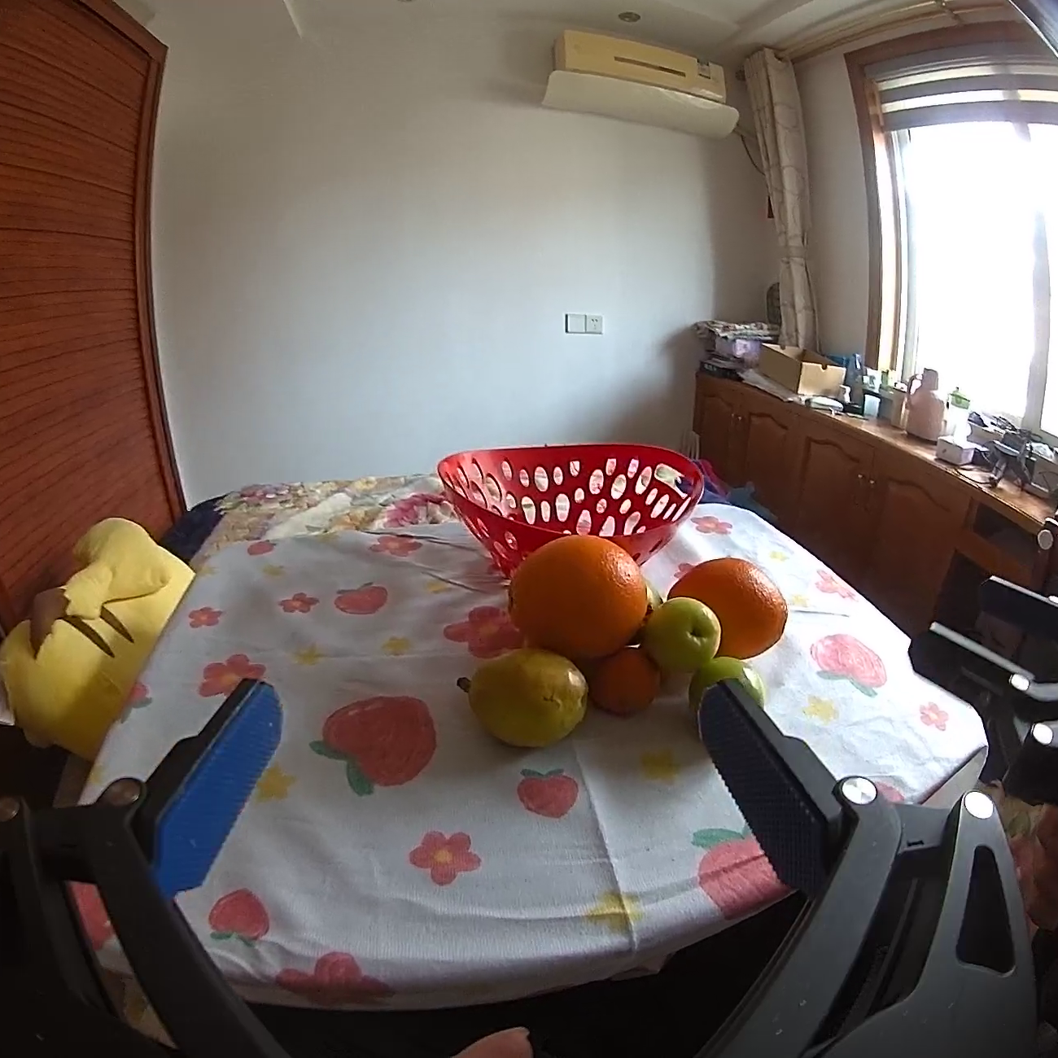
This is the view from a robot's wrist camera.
Input: Moving the yellow plush toy and the large round orange at pixel (x=580, y=589) only sideways so that one eclipses the other as seen from the camera, which does the eclipsing, the yellow plush toy or the large round orange at pixel (x=580, y=589)?
Output: the large round orange
Input: If the yellow plush toy were pushed straight toward the small round orange fruit at pixel (x=621, y=681), which way would it move from the camera's view, left or right?
Output: right
Input: If a cursor moved straight across the picture from right to left, would it pass the large round orange at pixel (x=580, y=589) before the yellow plush toy?
Output: yes
